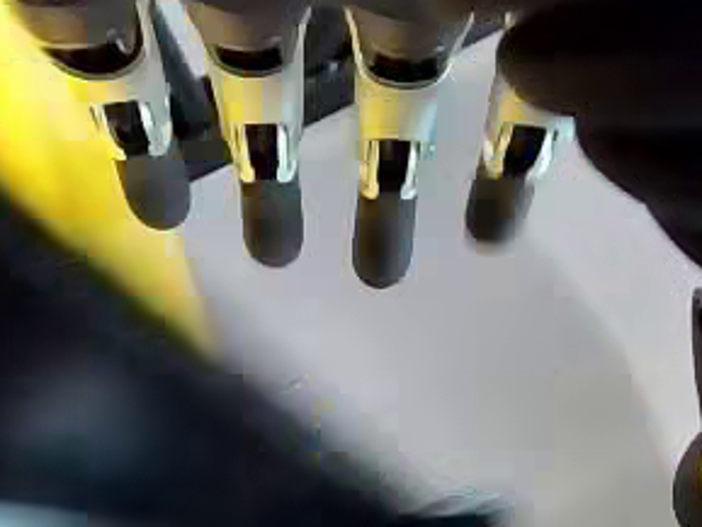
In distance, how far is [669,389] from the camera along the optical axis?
61.9 cm

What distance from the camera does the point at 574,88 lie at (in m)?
0.076

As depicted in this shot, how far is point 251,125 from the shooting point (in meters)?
0.169

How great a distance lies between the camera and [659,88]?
6.7 centimetres

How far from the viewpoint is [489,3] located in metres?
0.071
